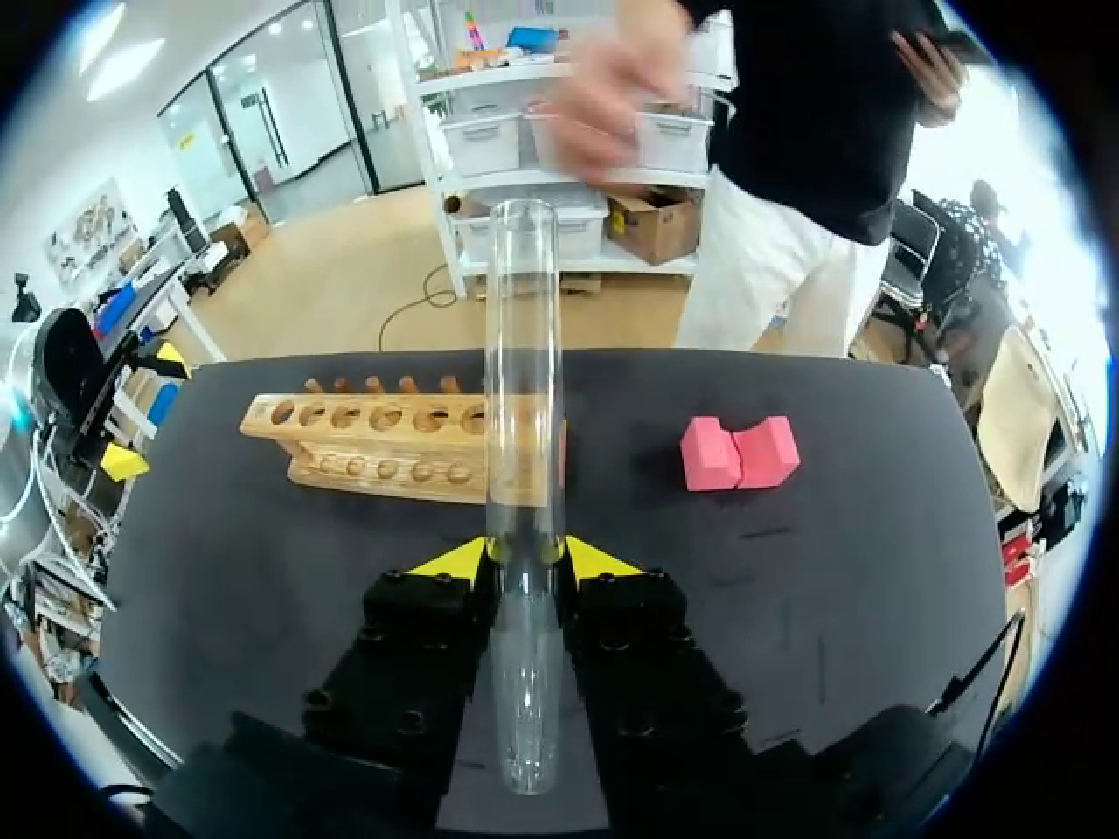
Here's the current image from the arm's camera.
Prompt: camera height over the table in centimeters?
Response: 25.0 cm

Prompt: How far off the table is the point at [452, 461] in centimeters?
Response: 1.8 cm

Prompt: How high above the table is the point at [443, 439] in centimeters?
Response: 8.3 cm

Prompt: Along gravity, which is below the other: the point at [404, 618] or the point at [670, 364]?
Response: the point at [670, 364]

